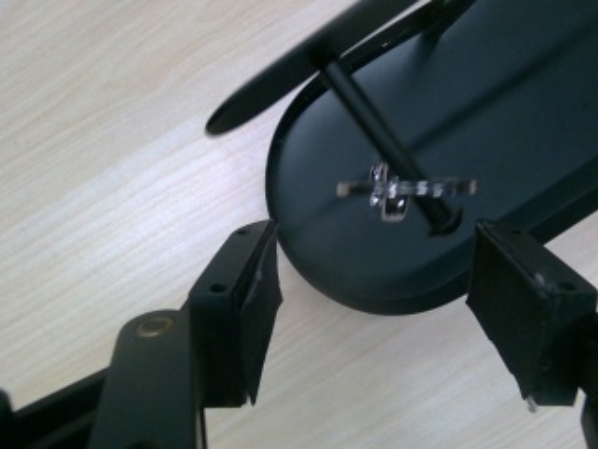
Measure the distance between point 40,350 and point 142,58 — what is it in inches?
7.73

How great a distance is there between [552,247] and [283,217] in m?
0.18

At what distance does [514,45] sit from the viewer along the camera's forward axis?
239 millimetres

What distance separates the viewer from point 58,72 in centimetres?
25.8

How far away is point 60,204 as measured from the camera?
0.27 meters

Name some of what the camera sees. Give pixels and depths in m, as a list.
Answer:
- tray (546,92): 0.242 m

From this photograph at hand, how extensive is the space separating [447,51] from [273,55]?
107 millimetres

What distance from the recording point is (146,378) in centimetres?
5.8

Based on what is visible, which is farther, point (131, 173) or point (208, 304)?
point (131, 173)

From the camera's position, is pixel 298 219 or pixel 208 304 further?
pixel 298 219

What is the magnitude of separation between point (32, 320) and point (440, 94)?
0.969 feet

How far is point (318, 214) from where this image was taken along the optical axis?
25.7 centimetres

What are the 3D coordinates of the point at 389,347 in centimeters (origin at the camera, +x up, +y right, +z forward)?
(-8.1, 6.1, 26.5)

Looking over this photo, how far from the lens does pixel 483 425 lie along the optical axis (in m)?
0.27

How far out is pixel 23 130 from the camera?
0.26 metres

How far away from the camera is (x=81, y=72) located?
257 millimetres

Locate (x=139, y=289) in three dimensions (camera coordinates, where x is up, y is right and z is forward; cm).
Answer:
(-4.1, -10.1, 26.9)
